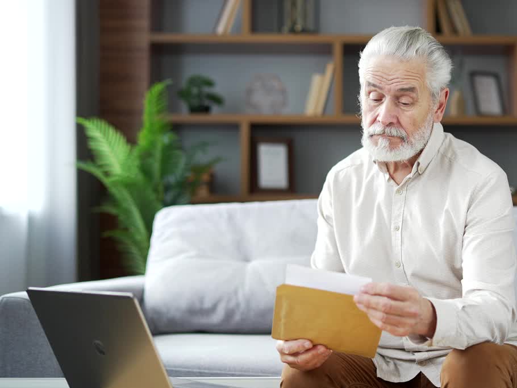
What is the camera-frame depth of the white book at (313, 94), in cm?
373.8
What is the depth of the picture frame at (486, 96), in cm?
384.6
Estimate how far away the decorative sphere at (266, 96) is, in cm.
388.1
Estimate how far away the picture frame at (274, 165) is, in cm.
384.4
